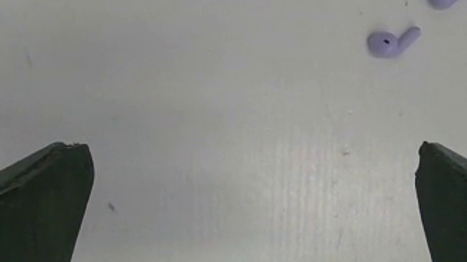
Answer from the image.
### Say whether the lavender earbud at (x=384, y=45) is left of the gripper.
No.

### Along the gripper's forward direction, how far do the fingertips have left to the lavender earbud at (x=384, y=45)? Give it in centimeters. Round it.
Close to 15 centimeters.

